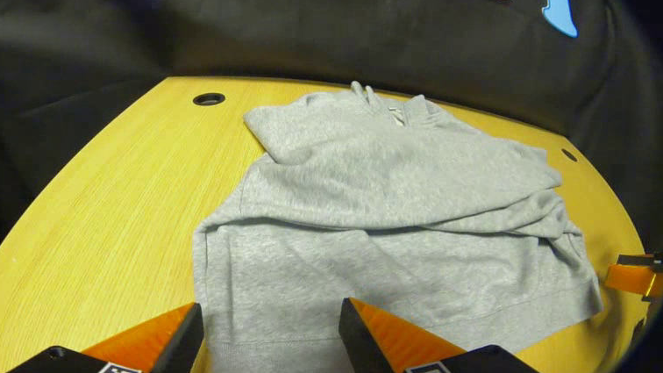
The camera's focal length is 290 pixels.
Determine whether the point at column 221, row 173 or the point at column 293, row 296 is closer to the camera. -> the point at column 293, row 296
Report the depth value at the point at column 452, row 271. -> The depth is 19.3 centimetres.
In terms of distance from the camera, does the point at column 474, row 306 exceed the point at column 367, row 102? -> Nope.
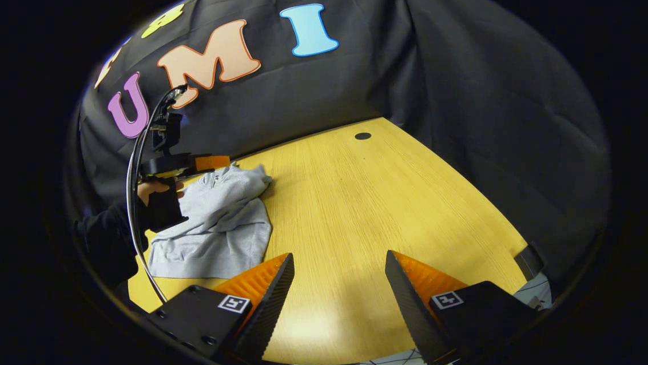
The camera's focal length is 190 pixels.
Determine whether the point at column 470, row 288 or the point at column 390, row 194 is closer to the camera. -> the point at column 470, row 288
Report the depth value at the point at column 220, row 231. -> The depth is 37.5 centimetres.
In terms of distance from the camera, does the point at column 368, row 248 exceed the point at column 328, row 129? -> Nope.
